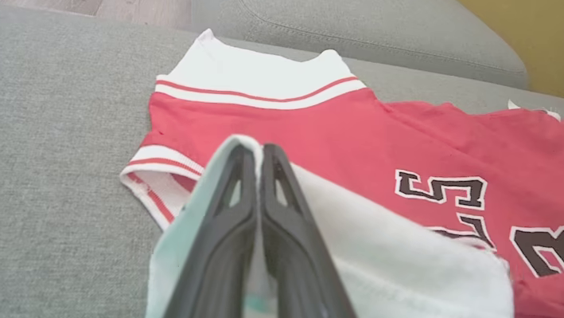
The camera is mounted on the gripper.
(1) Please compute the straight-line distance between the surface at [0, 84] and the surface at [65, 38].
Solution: The straight-line distance between the surface at [0, 84] and the surface at [65, 38] is 7.8 cm.
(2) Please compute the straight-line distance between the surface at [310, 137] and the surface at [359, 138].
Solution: The straight-line distance between the surface at [310, 137] and the surface at [359, 138] is 3.2 cm.
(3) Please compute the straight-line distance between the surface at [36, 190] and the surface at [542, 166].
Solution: The straight-line distance between the surface at [36, 190] and the surface at [542, 166] is 33.3 cm.
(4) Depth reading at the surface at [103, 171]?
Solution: In camera coordinates, the surface at [103, 171] has a depth of 19.1 cm.
